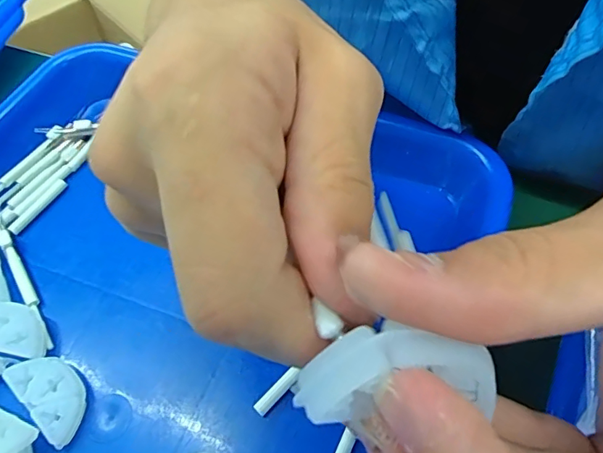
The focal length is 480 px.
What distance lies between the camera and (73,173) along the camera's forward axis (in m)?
0.25

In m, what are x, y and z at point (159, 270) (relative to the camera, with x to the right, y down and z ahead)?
(-0.064, 0.020, 0.220)

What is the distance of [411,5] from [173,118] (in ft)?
0.39

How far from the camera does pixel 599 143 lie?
0.19 m

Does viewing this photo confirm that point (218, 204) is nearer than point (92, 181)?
Yes

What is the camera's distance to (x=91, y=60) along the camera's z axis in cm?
26.8

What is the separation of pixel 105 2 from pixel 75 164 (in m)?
0.94

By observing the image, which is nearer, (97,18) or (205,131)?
(205,131)

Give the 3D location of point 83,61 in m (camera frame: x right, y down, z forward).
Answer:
(-0.119, -0.090, 0.266)

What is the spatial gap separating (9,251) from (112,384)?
0.08 metres

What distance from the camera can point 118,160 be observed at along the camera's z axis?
108 mm

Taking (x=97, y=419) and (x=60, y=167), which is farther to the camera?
(x=60, y=167)

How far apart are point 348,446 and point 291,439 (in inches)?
0.85

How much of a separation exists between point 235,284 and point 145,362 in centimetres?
13.5

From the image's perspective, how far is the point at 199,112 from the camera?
3.61 inches

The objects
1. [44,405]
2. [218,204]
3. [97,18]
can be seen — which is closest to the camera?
[218,204]

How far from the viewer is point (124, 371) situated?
0.652 feet

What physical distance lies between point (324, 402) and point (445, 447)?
21mm

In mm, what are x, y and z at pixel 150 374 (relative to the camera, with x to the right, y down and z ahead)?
(-61, 60, 197)

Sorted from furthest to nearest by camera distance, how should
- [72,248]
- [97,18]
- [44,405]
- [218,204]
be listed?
1. [97,18]
2. [72,248]
3. [44,405]
4. [218,204]

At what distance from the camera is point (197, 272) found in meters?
0.09

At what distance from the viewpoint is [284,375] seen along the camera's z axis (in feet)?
0.63

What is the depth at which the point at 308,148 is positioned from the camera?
10.7cm
